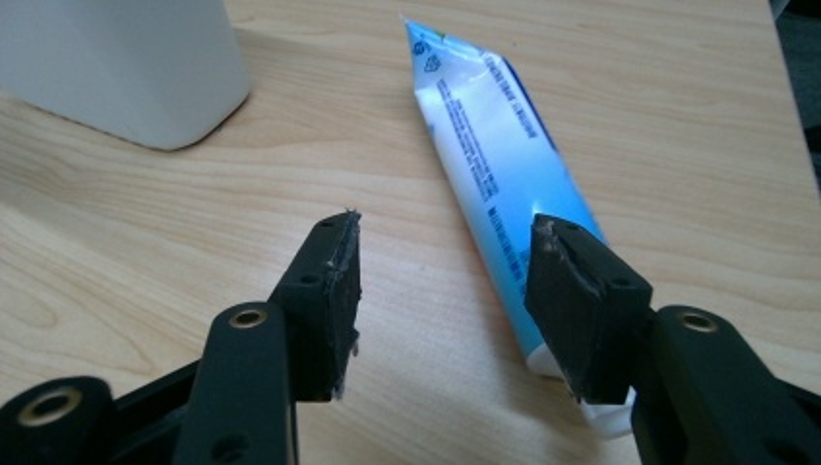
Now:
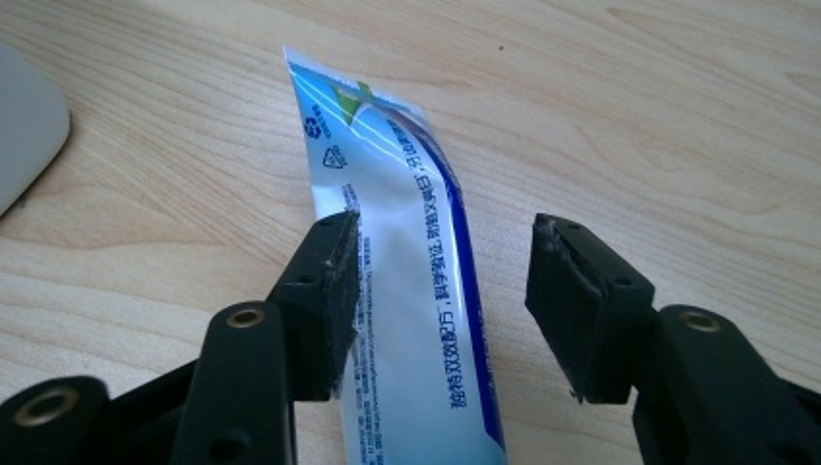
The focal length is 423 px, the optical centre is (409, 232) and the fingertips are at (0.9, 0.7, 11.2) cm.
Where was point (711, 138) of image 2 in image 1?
[660, 75]
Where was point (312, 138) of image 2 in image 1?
[418, 56]
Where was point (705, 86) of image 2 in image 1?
[649, 52]
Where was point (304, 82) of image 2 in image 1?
[414, 25]
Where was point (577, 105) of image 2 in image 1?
[569, 65]
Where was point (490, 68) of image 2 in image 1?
[510, 52]
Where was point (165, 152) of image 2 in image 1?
[309, 101]
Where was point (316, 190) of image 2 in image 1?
[419, 92]
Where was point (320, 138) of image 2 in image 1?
[423, 53]
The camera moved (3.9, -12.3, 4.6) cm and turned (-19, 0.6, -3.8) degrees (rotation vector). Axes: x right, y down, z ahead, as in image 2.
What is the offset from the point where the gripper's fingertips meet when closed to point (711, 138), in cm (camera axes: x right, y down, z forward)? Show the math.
Match in image 1: (660, 75)
Lens distortion: small
With the camera's turn undone = (660, 75) rotated by (19, -0.6, 3.8) degrees = (721, -90)
Disparity in y = -90 − 138 = -228 px
Pixels from centre = -90 − 232 = -322 px
Depth = (focal length × move down − pixels from centre × move ahead) ÷ disparity = (423 × (-12.3) − (-322) × 4.6) ÷ (-228) = (-5202.9 − (-1481.2)) ÷ (-228) = -3721.7 ÷ (-228) = 16.3 cm
Right of the camera ≈ 11.8 cm
Down from the camera ≈ -3.7 cm
From the fingertips = (right, down, depth) − fingertips = (11.8, -3.7, 16.3) − (0.9, 0.7, 11.2) = (10.9, -4.4, 5.1) cm
If I closed now, would that point be between the fingertips? no
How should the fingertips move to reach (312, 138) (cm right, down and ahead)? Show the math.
Match in image 1: (418, 56)
Lens distortion: small
With the camera's turn undone = (418, 56) rotated by (19, -0.6, 3.8) degrees = (435, -142)
Disparity in y = -142 − 138 = -280 px
Pixels from centre = -142 − 232 = -374 px
Depth = (focal length × move down − pixels from centre × move ahead) ÷ disparity = (423 × (-12.3) − (-374) × 4.6) ÷ (-280) = (-5202.9 − (-1720.4)) ÷ (-280) = -3482.5 ÷ (-280) = 12.4 cm
Right of the camera = (x − centre x) × depth ÷ focal length = (312 − 409) × 12.4 ÷ 423 = -2.8 cm
Down from the camera = (y − centre y) × depth ÷ focal length = (138 − 232) × 12.4 ÷ 423 = -2.8 cm
From the fingertips = (right, down, depth) − fingertips = (-2.8, -2.8, 12.4) − (0.9, 0.7, 11.2) = (-3.7, -3.5, 1.2) cm
If I closed now, would that point be between the fingertips? no
